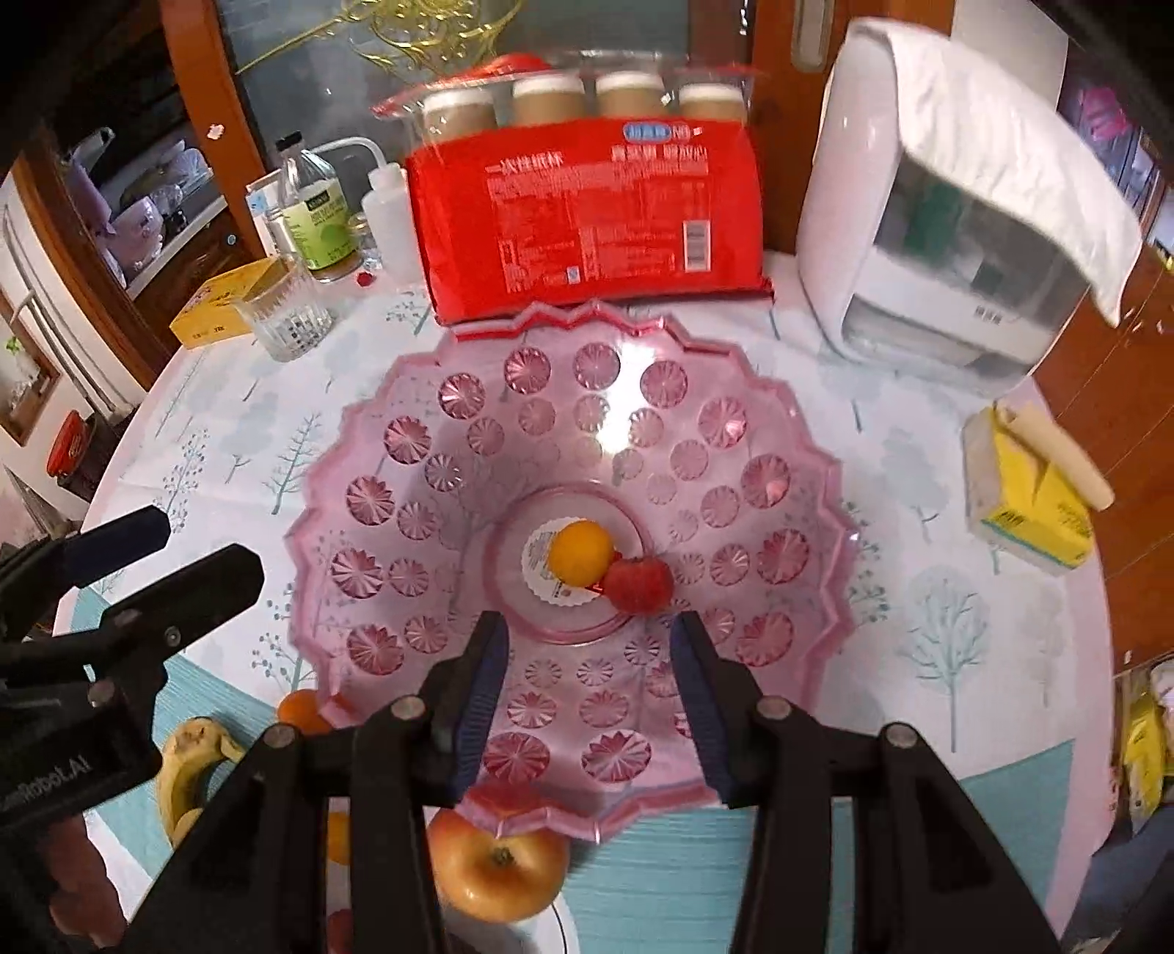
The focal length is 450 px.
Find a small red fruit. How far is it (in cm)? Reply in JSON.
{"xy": [637, 588], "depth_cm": 21.4}
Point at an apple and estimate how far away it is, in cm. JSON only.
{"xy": [495, 879], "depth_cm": 13.1}
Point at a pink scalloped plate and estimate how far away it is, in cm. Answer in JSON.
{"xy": [548, 419], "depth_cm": 27.7}
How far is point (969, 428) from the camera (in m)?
0.28
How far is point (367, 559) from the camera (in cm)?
21.6
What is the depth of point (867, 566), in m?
0.24
